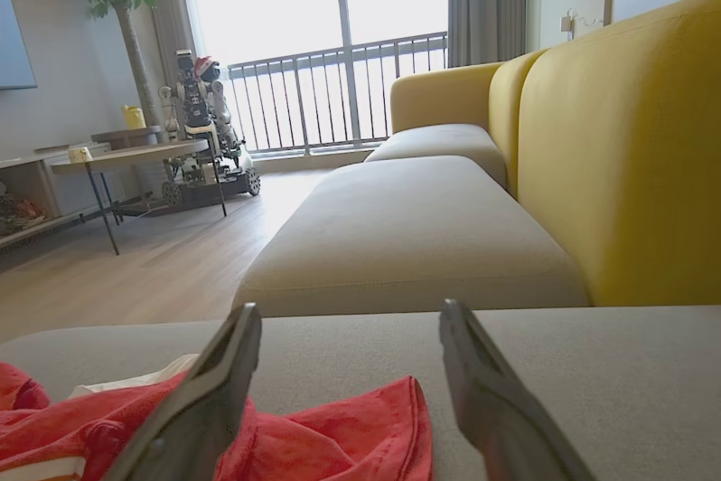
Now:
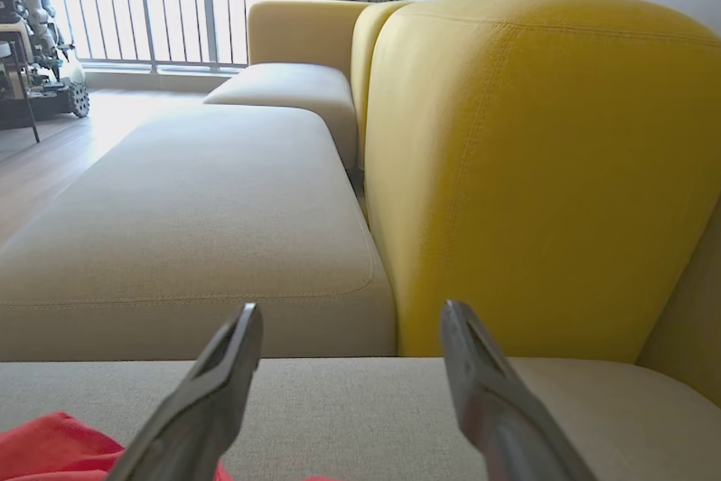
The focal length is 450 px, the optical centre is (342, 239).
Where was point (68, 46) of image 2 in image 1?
[241, 141]
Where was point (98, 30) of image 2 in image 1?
[263, 126]
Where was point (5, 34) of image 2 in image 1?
[201, 135]
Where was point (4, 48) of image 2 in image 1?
[204, 143]
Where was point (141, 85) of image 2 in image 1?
[297, 167]
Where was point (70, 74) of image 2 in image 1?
[244, 163]
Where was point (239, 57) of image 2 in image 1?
[379, 132]
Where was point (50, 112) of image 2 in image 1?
[231, 193]
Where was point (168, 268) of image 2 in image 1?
[386, 260]
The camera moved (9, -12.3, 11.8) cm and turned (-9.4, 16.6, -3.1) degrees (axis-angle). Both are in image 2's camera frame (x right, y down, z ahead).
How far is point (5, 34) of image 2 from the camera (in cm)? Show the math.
In image 1: (201, 135)
Lens distortion: too large to triangulate
Estimated depth ≈ 206.5 cm
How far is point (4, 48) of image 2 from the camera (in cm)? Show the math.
In image 1: (204, 143)
Lens distortion: too large to triangulate
Estimated depth ≈ 175.8 cm
